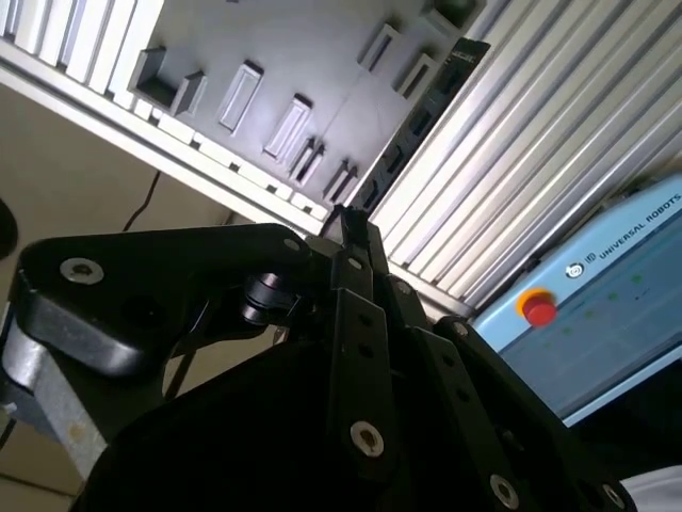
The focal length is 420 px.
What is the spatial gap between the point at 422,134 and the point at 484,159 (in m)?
0.255

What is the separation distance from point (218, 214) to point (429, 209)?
98.0 centimetres

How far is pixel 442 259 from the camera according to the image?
442 millimetres

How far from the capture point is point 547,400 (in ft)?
1.637

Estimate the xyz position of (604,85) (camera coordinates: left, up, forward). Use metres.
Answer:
(-0.225, 0.144, 0.355)

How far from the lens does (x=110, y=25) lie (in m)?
0.333

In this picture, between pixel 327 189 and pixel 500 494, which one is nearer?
pixel 500 494

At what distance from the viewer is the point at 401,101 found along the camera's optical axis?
1.164 feet

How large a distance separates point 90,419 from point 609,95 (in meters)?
0.432

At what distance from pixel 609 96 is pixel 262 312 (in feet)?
1.271

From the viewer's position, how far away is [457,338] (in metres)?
0.108

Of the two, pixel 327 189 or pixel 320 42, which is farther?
pixel 327 189

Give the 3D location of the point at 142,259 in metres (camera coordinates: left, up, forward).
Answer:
(0.038, -0.001, 0.080)

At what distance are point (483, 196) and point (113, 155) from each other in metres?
1.119

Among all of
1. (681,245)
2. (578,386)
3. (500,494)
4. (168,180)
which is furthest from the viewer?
(168,180)

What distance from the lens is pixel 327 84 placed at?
34.8cm

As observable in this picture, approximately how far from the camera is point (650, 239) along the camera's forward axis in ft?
1.268

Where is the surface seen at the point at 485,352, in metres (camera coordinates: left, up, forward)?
(-0.037, -0.025, 0.108)

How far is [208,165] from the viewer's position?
0.392 meters

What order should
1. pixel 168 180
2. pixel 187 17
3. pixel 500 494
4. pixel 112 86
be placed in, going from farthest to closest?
pixel 168 180, pixel 112 86, pixel 187 17, pixel 500 494

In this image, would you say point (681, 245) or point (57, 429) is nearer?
point (57, 429)

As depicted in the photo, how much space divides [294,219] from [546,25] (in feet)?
0.887

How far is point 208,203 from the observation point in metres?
1.259
